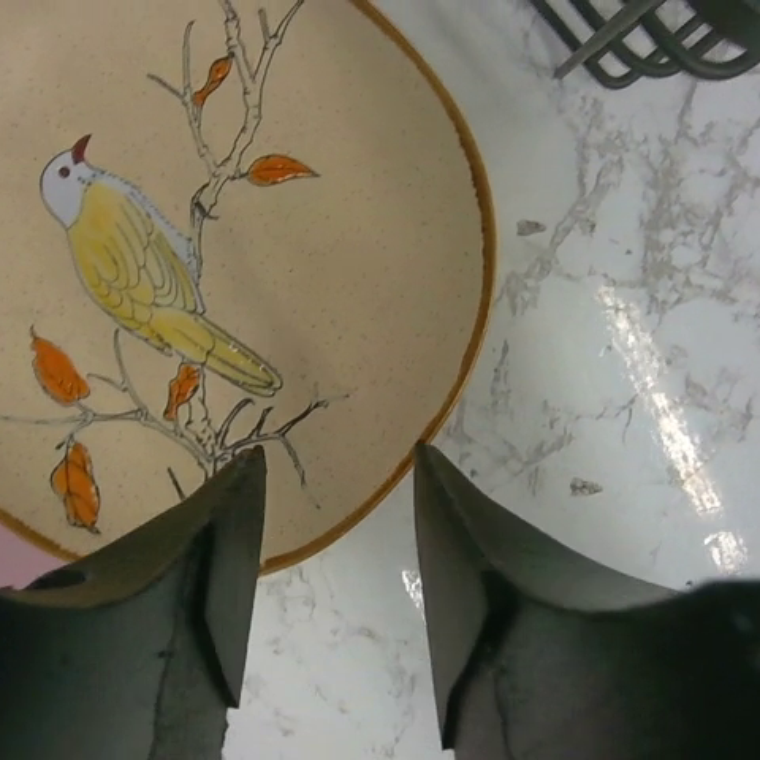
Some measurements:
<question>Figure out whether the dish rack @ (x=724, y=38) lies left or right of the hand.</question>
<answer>Right, that's it.</answer>
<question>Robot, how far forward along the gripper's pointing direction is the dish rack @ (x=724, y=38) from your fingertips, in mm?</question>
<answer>Roughly 123 millimetres ahead of the tips.</answer>
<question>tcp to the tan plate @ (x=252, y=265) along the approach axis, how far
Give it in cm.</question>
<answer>The tan plate @ (x=252, y=265): 7.6 centimetres.</answer>
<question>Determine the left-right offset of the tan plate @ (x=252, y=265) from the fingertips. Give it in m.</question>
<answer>About 0.028 metres left.</answer>
